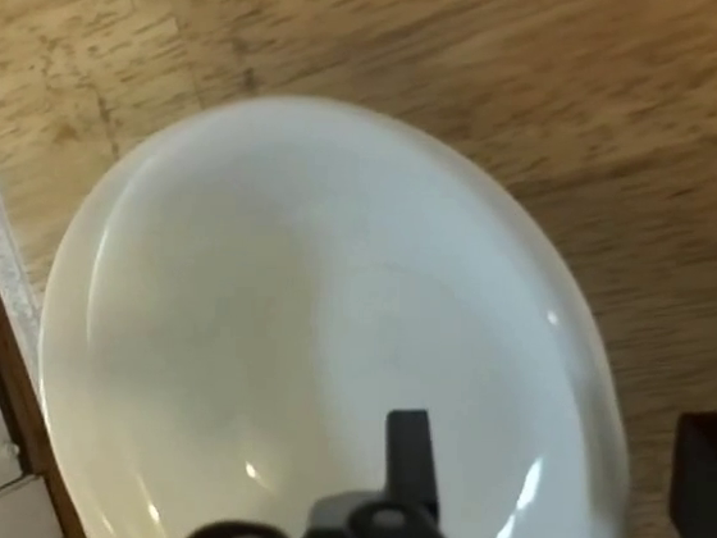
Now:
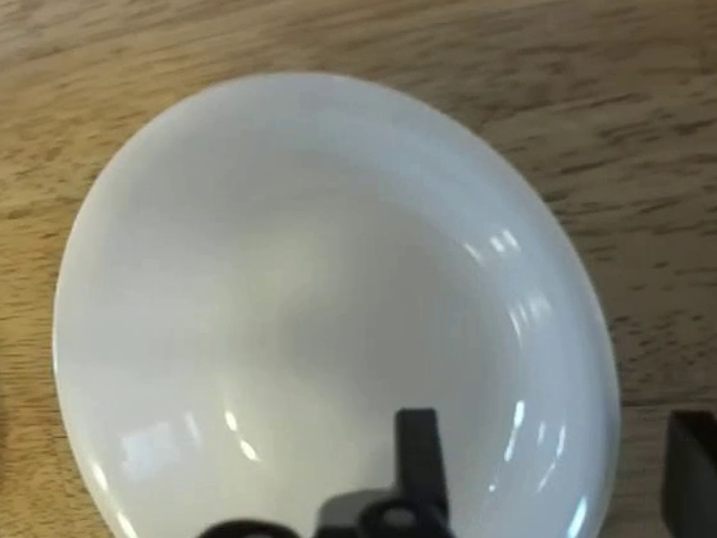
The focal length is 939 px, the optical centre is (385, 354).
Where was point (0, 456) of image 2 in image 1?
hidden
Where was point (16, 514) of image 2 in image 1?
out of view
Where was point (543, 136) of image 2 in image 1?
out of view
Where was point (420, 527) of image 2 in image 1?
on the gripper
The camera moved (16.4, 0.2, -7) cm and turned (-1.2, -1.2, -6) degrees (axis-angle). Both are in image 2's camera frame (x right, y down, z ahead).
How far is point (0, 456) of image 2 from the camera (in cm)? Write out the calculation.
Match in image 1: hidden, so can't triangulate
Estimated depth ≈ 29.4 cm
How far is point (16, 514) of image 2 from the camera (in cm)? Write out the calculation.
Match in image 1: out of view, so can't triangulate
Estimated depth ≈ 29.8 cm
